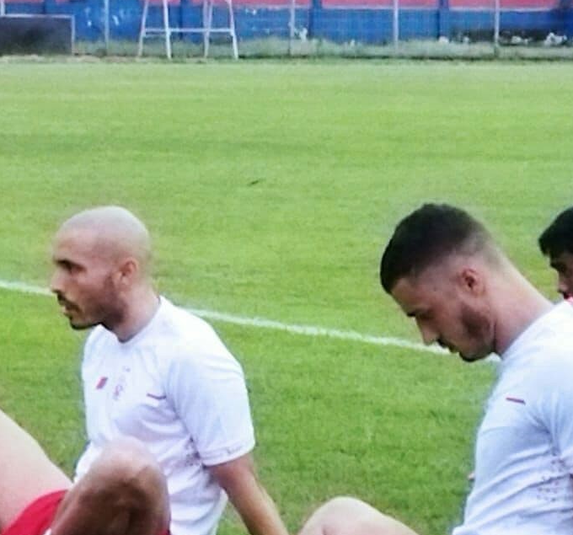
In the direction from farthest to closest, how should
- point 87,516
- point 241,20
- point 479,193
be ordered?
1. point 241,20
2. point 479,193
3. point 87,516

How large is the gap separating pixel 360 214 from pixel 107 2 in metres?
26.7

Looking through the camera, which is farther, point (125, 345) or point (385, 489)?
point (385, 489)

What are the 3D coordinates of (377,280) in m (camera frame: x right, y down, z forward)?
(0.46, 0.06, 12.84)

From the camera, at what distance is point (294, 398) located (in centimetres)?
933

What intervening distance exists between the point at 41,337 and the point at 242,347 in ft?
3.12

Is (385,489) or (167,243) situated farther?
(167,243)

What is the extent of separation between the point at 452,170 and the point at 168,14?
991 inches

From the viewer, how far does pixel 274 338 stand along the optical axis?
10792 millimetres

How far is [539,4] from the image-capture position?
46.4 m

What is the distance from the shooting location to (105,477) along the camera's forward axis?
5.79 meters

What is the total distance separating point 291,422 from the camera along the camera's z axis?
28.9 feet

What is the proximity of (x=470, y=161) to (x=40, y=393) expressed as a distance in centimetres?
1112

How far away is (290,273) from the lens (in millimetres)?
13129

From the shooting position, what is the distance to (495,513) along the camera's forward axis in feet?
16.8

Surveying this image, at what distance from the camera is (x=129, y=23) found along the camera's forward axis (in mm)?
43815

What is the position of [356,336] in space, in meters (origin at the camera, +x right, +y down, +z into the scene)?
(0.31, 0.30, 10.92)

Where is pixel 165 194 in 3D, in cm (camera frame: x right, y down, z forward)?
(-83, -51, 1733)

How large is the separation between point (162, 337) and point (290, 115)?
65.7 feet

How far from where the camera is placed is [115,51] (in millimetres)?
42704

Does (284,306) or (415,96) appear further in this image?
(415,96)

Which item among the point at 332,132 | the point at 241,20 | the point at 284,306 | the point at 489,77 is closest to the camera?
the point at 284,306

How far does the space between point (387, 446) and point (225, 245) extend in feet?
19.9
